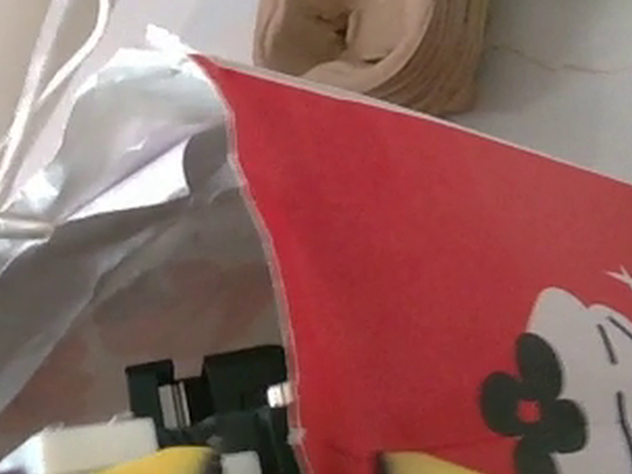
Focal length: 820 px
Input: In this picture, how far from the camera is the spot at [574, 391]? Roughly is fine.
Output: 129 millimeters
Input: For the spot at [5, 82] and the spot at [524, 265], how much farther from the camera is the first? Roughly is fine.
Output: 650 millimeters
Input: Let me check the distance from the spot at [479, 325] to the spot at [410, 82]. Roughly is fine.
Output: 256 millimeters
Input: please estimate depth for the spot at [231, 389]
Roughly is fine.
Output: 167 millimeters
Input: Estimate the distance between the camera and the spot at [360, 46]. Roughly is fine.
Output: 421 millimeters
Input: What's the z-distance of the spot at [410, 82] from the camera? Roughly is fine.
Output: 365 millimeters
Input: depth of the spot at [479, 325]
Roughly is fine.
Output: 123 millimeters
